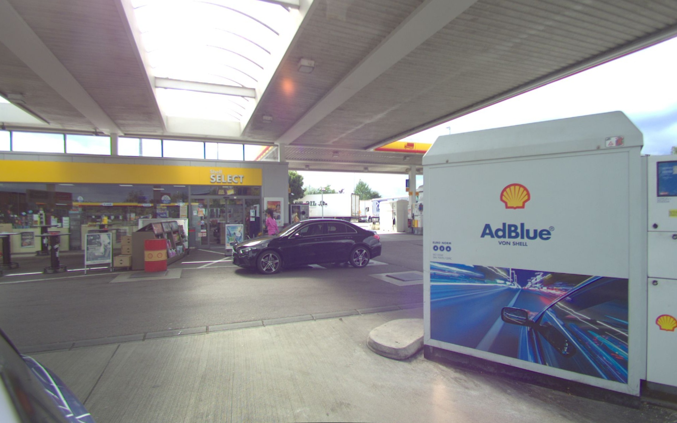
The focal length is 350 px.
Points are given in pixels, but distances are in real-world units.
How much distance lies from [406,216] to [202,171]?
1648 cm

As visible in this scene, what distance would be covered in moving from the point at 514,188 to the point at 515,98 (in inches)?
31.0

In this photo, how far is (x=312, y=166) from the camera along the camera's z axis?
2638 cm

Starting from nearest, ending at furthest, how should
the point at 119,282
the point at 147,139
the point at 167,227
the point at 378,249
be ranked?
the point at 119,282, the point at 378,249, the point at 167,227, the point at 147,139

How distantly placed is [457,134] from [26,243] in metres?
16.8

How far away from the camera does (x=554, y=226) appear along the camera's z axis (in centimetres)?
298

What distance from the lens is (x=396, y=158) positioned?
23.2 m

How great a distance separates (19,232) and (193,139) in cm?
745

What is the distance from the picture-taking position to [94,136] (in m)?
14.8

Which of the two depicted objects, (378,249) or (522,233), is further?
(378,249)

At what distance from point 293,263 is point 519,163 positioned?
24.2 ft

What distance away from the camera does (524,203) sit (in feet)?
10.2

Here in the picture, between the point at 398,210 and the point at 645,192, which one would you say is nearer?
the point at 645,192

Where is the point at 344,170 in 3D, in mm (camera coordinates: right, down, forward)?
(947, -3192, 28926)

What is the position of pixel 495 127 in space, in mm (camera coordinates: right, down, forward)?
(1538, -762, 3328)

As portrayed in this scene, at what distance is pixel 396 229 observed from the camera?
2721cm

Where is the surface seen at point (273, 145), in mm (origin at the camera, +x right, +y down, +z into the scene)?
(-3002, -3147, 17566)

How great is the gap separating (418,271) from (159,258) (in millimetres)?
7210

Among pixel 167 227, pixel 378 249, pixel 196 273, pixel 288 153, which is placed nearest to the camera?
pixel 196 273

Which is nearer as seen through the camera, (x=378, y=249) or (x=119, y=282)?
(x=119, y=282)

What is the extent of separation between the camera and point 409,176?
26.3 m

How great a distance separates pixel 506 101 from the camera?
3.16 meters

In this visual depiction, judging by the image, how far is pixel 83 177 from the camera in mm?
14278
